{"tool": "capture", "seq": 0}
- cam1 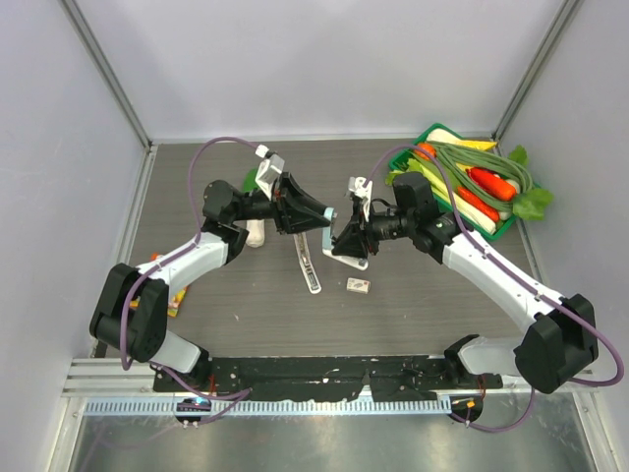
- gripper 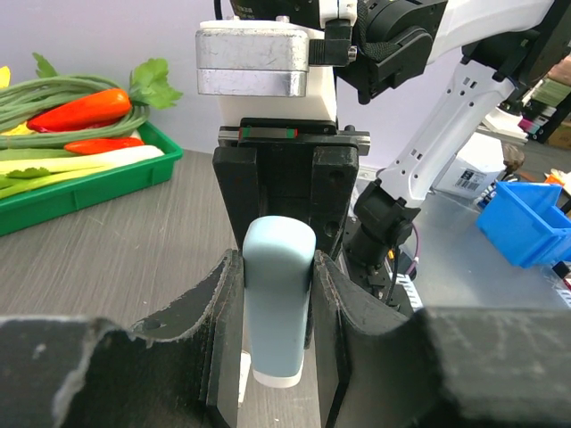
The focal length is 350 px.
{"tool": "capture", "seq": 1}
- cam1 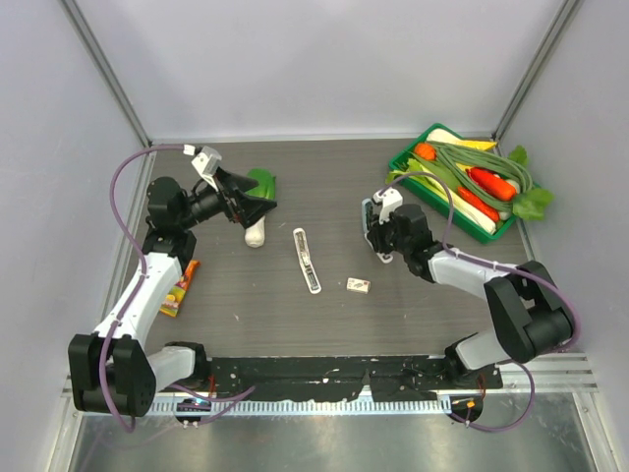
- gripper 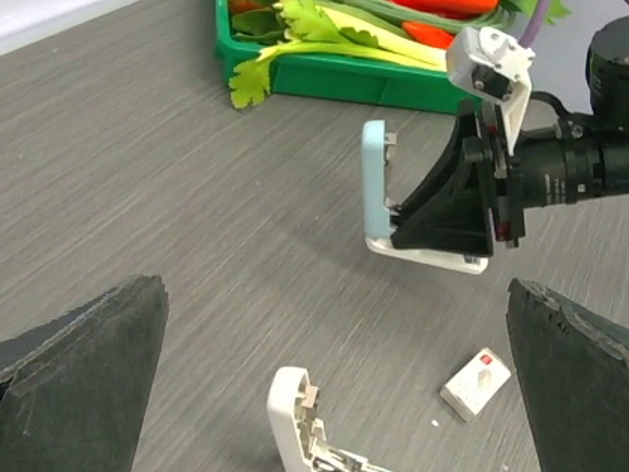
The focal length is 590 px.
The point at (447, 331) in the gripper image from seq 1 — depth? 50.3 centimeters
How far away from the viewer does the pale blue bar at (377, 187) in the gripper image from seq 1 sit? 43.1 centimeters
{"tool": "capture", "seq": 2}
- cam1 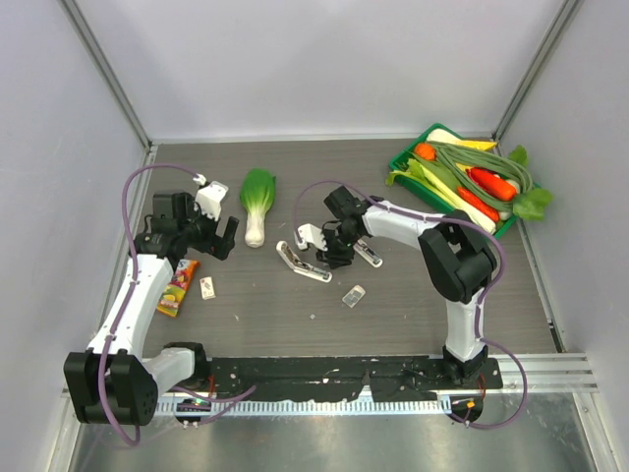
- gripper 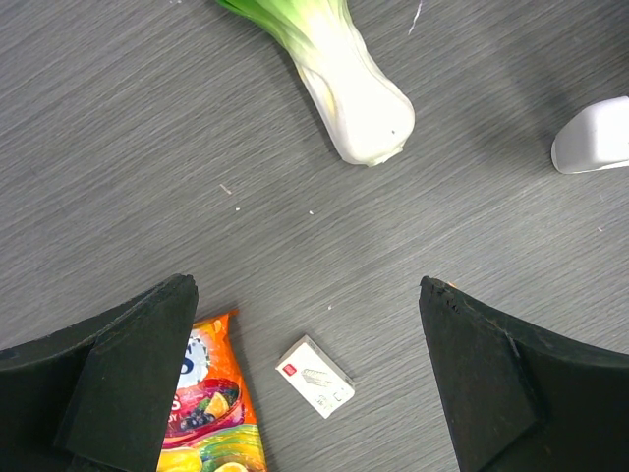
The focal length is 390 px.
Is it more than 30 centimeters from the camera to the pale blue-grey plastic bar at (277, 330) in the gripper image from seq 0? No
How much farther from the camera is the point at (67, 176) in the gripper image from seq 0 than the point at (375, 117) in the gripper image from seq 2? 24.7 centimeters
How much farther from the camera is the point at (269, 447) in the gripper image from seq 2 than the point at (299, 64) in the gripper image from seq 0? 17.6 centimeters
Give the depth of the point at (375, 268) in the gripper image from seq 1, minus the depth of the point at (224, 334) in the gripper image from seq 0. 44.4 centimeters
